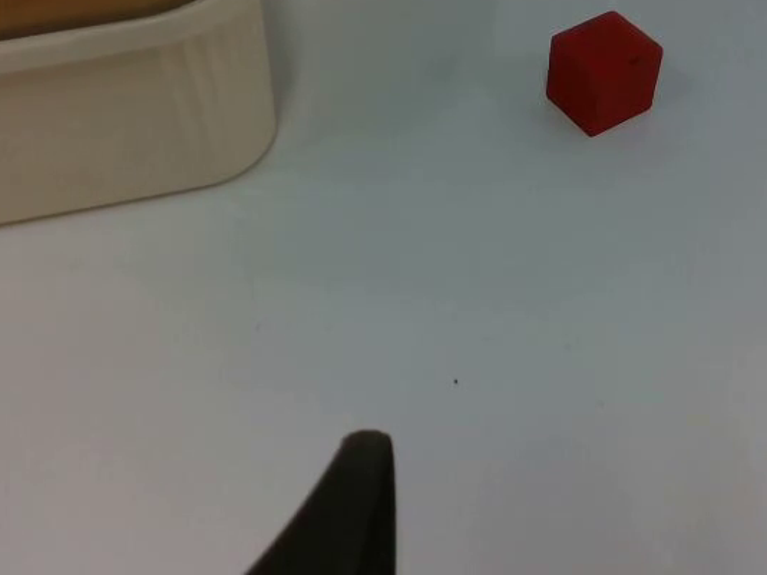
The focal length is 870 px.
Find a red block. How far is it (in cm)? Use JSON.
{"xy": [604, 62], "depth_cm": 53.9}
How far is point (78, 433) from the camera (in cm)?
43.9
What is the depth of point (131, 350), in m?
0.471
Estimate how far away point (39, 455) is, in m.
0.433
